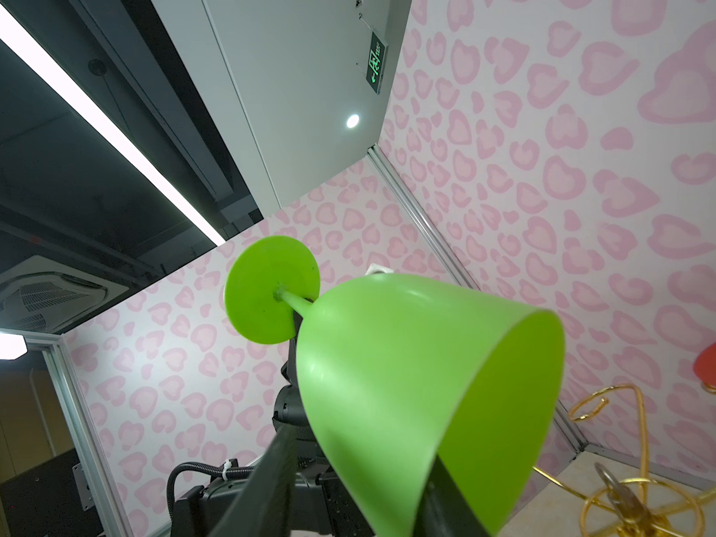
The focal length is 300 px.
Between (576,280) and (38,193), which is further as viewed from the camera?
(38,193)

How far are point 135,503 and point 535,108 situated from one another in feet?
3.723

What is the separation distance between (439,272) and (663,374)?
49.1cm

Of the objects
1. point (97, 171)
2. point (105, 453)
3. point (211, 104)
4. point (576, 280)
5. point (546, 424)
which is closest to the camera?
point (546, 424)

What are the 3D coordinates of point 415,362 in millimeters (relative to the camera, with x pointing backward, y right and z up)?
(-76, 14, -22)

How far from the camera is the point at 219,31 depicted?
1.460 metres

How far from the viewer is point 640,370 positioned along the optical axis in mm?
547

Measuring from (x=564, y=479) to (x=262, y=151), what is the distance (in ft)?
7.725

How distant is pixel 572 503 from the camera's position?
621mm

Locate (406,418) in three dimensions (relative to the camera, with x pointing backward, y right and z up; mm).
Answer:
(-71, 11, -33)

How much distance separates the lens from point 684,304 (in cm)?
43.9

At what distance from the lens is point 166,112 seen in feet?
6.847

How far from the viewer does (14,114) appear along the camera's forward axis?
1.819 m

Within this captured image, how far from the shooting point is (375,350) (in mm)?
85

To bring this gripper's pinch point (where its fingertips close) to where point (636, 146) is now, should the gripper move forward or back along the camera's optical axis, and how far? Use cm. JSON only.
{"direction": "forward", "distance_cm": 30.8}

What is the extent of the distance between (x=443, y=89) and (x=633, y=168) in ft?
1.201

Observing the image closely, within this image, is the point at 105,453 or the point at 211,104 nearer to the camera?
the point at 105,453

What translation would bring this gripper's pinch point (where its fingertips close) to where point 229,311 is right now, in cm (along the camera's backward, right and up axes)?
(-10.0, -7.9, 2.4)

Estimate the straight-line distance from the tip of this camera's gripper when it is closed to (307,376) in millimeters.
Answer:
22

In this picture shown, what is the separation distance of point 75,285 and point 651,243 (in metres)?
3.270

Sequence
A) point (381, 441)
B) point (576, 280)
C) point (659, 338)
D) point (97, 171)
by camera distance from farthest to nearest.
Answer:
point (97, 171)
point (576, 280)
point (659, 338)
point (381, 441)

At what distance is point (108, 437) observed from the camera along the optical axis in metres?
0.721

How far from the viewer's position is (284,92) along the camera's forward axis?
77.08 inches

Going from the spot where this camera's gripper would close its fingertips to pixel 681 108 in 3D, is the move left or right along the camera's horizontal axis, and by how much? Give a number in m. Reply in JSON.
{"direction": "right", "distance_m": 0.363}

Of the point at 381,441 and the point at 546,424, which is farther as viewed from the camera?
the point at 546,424

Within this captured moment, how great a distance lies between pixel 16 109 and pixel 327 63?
198.8cm

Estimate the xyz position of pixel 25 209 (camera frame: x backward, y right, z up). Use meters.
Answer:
(-1.835, -2.139, 0.356)
